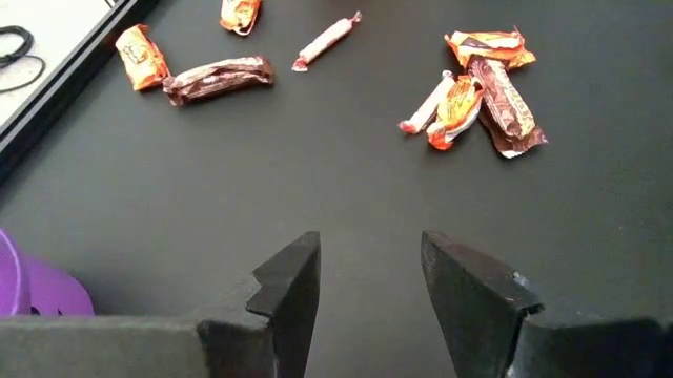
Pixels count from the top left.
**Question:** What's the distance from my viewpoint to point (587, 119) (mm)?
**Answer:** Approximately 295 mm.

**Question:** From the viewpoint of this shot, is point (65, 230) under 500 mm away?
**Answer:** Yes

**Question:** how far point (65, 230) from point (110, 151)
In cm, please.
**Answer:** Roughly 7.5 cm in a straight line.

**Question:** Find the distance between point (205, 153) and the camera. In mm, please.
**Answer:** The camera is 294 mm from point (205, 153).

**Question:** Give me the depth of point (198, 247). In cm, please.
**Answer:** The depth is 25.8 cm.

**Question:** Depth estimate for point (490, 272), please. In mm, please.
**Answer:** I'd estimate 74 mm.

